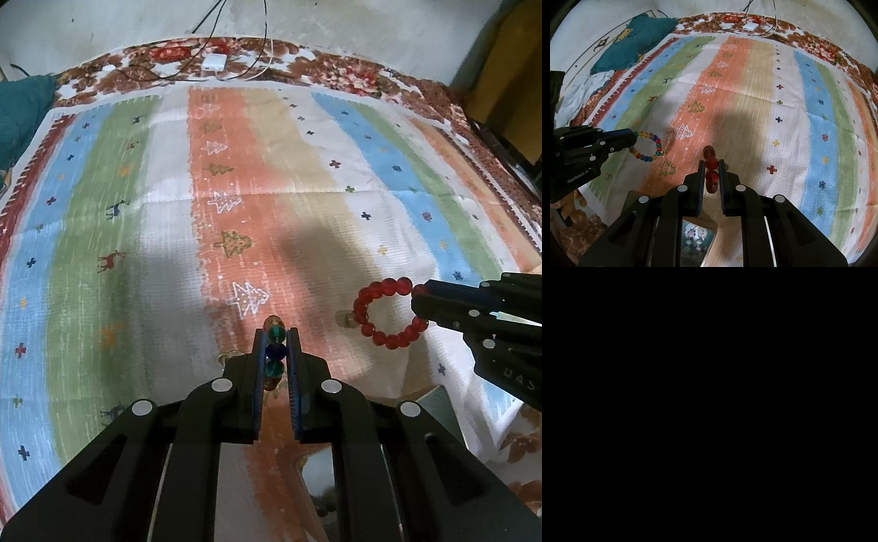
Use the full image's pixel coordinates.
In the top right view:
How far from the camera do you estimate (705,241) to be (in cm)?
15.5

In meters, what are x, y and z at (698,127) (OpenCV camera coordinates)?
(-0.031, -0.014, 0.264)

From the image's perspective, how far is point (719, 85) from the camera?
0.32m

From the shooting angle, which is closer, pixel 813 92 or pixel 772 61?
pixel 813 92

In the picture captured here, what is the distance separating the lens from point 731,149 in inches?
9.34

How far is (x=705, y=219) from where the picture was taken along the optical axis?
18.1cm

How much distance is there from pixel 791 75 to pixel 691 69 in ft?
1.08

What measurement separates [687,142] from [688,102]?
105 mm

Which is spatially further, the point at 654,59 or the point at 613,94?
the point at 654,59

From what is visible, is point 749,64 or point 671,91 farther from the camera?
point 749,64

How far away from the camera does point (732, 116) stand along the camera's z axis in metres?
0.27

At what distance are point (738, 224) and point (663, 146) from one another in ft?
0.68

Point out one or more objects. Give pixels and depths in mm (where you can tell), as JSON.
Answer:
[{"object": "red bead bracelet", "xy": [711, 164]}, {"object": "open box", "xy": [697, 238], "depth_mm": 158}]

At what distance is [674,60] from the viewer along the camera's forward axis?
41.6 cm

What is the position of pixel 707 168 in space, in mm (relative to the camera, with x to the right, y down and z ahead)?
(-5, 33, 118)

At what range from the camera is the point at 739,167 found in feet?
0.72

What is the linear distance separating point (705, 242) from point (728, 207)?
0.539 ft

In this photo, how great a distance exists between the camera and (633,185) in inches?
8.35
